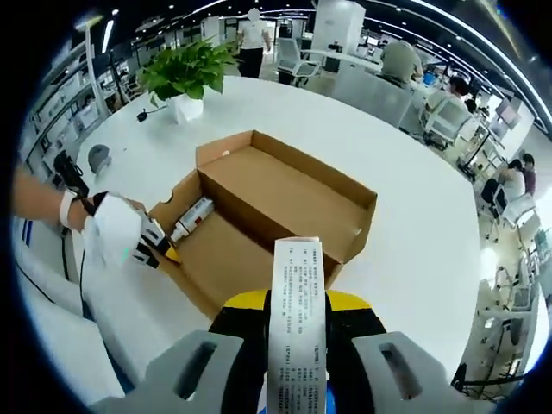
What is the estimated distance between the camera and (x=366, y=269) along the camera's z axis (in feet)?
1.023

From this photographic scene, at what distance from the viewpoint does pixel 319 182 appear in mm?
353

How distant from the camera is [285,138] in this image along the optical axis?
0.515 metres

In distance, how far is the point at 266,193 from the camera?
11.52 inches

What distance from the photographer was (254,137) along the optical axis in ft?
1.254

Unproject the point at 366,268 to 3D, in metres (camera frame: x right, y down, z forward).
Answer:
(0.148, 0.108, 0.312)

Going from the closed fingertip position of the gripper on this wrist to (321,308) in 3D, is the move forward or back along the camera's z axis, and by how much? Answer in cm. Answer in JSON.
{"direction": "back", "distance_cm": 4.1}

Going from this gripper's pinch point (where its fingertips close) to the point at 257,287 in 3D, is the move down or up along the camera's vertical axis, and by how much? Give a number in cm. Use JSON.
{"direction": "down", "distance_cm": 7.0}

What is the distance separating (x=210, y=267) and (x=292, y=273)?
9.69 inches

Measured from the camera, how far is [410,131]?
1797 millimetres

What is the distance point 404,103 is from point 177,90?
3.354 feet

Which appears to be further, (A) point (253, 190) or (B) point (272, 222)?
(A) point (253, 190)

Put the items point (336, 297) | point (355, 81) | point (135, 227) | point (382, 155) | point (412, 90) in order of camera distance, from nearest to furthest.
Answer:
1. point (336, 297)
2. point (135, 227)
3. point (382, 155)
4. point (355, 81)
5. point (412, 90)

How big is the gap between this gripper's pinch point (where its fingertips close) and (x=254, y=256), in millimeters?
198

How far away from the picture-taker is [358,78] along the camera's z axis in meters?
0.758

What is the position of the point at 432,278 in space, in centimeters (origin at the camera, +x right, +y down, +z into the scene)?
(32.8, 15.1, 29.7)

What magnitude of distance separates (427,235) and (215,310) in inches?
19.19

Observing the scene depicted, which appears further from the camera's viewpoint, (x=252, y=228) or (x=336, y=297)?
(x=252, y=228)

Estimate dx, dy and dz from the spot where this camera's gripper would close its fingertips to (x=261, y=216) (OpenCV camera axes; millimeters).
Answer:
(-50, -49, 136)

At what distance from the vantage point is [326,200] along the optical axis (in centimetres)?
31.8

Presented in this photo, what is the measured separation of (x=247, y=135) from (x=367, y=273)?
0.379m

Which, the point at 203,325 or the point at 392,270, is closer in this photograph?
the point at 203,325

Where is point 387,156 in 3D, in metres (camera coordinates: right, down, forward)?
(0.324, -0.180, 0.512)

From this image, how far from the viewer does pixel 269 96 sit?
712mm

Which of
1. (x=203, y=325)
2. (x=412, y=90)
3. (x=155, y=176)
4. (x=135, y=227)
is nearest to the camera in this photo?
(x=135, y=227)

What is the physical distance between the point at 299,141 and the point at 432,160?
0.555 metres

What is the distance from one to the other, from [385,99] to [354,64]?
2.107 meters
